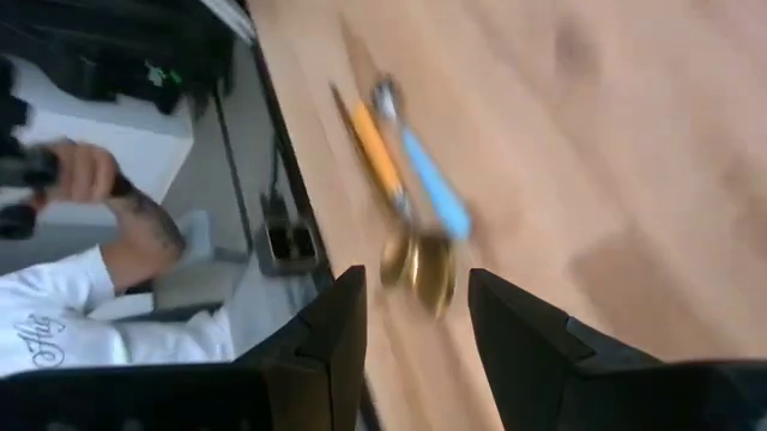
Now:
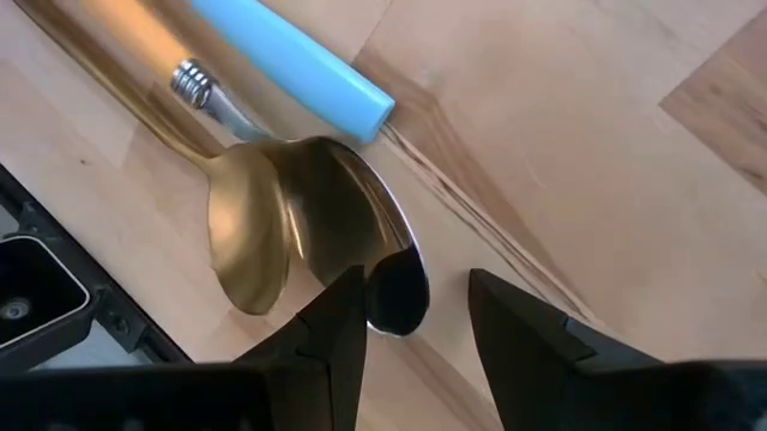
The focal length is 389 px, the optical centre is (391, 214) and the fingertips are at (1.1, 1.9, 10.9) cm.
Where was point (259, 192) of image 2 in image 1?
[404, 243]
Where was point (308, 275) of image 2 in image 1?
[412, 292]
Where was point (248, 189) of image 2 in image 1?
[401, 240]
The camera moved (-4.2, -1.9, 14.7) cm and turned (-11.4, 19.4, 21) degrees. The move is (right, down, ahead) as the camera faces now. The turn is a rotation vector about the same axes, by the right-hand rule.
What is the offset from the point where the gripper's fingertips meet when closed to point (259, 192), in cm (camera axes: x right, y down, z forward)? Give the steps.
In image 1: (404, 243)
Lens distortion: small
Without the rotation = (404, 243) rotated by (11.4, -19.4, -21) degrees = (266, 184)
Parallax in y = 184 - 192 = -8 px, too small to triangulate
Depth by eye ≈ 11.4 cm
Right of the camera = (x - centre x) × depth / focal length = (259 - 391) × 11.4 / 389 = -3.9 cm
Down from the camera = (y - centre y) × depth / focal length = (192 - 214) × 11.4 / 389 = -0.6 cm
Offset = (right, down, depth) - fingertips = (-3.9, -0.6, 11.4) - (1.1, 1.9, 10.9) = (-5.0, -2.5, 0.5) cm
If I closed now, would that point be between the fingertips? no
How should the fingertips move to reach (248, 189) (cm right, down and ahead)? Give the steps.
In image 1: (401, 240)
Lens distortion: small, but there's too little parallax to triangulate reliably
Depth by eye ≈ 11.5 cm
Right of the camera = (x - centre x) × depth / focal length = (248 - 391) × 11.5 / 389 = -4.2 cm
Down from the camera = (y - centre y) × depth / focal length = (189 - 214) × 11.5 / 389 = -0.7 cm
Offset = (right, down, depth) - fingertips = (-4.2, -0.7, 11.5) - (1.1, 1.9, 10.9) = (-5.3, -2.6, 0.6) cm
If I closed now, would that point be between the fingertips? no
